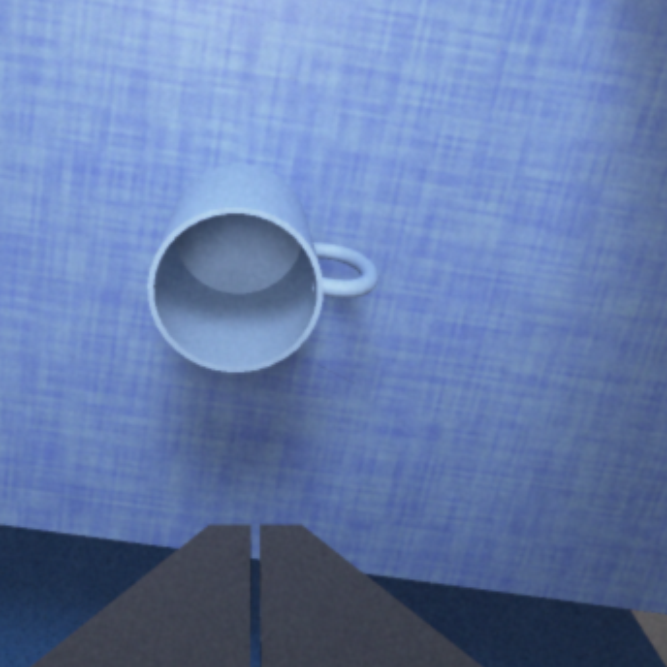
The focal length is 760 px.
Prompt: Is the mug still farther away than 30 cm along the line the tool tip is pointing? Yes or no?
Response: Yes

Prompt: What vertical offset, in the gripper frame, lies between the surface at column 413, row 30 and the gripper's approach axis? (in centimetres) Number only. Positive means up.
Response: +4.3

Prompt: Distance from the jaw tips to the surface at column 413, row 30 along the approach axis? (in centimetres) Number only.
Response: 40.8

